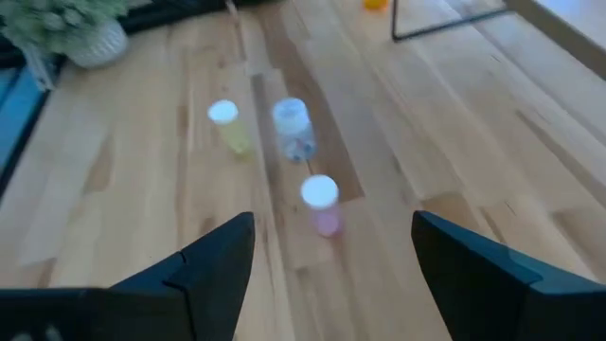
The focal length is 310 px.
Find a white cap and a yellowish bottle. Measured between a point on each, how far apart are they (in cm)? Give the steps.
White cap: pixel (318, 188), depth ≈ 22.9 cm
Yellowish bottle: pixel (223, 109), depth ≈ 29.9 cm
Offset in the image plane ≈ 11.7 cm
Depth offset = 29.9 - 22.9 = 7.0 cm
Distance = √(offset in the image plane² + depth offset²) = √(11.7² + 7.0²) = 13.6 cm
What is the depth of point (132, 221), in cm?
31.3
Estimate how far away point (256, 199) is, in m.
0.305
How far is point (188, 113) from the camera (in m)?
0.400
